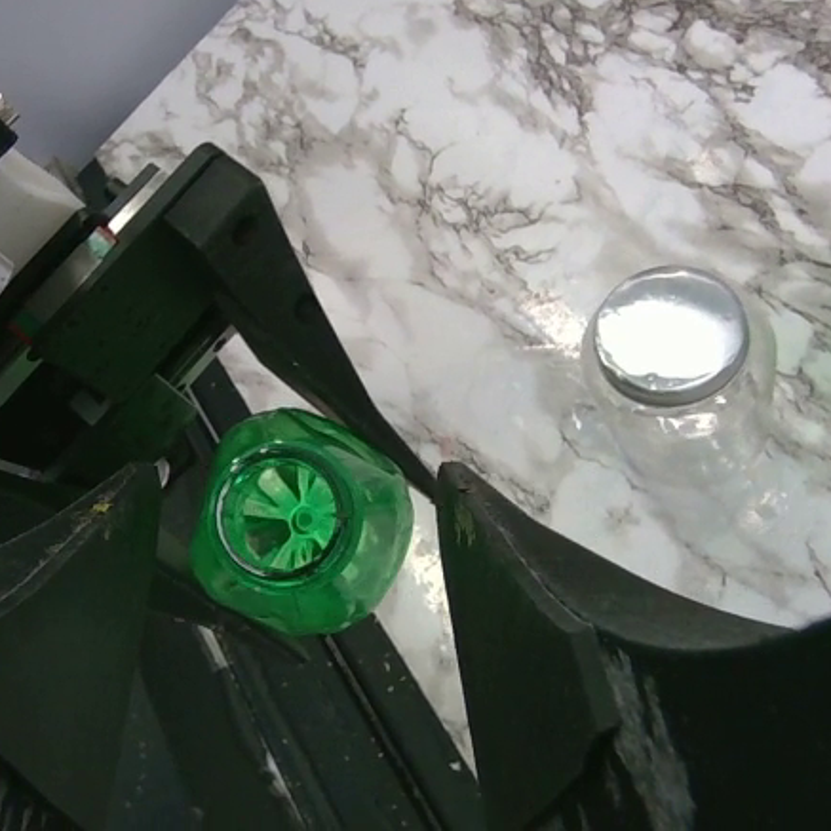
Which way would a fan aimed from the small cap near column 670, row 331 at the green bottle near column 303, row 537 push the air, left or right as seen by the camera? left
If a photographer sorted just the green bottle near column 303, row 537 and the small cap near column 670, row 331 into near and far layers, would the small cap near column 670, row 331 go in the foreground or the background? the background
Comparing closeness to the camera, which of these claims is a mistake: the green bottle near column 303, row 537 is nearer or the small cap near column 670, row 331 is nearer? the small cap is nearer
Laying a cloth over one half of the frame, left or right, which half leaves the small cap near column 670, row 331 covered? right
